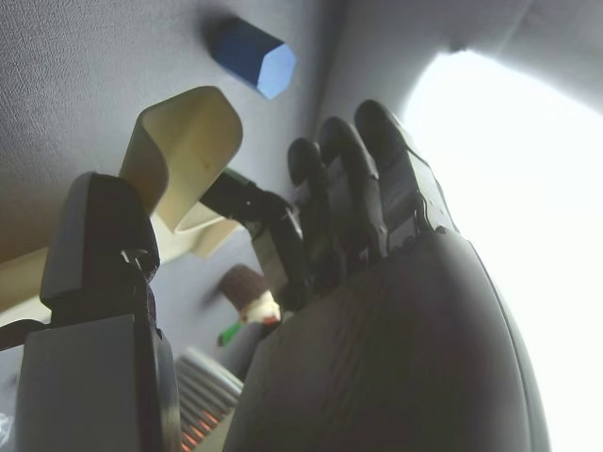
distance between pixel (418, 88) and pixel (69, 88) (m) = 0.219
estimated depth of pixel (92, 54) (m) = 0.129
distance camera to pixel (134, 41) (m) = 0.139
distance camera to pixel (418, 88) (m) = 0.239
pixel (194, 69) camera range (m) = 0.174
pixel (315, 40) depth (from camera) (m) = 0.244
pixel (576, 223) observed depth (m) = 0.226
